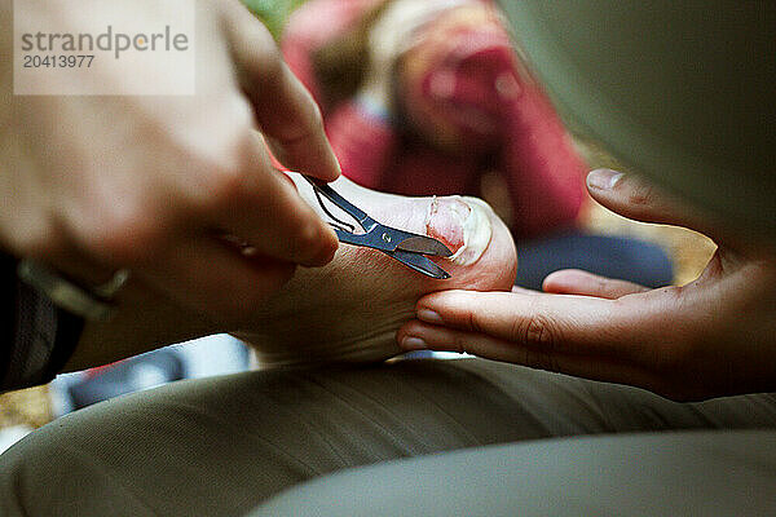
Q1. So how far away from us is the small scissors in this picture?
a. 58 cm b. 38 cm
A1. b

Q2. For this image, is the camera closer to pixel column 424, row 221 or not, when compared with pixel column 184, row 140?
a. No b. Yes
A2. a

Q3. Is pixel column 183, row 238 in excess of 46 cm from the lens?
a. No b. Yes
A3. a

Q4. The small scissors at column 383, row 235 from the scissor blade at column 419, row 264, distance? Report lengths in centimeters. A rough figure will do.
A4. 2 cm

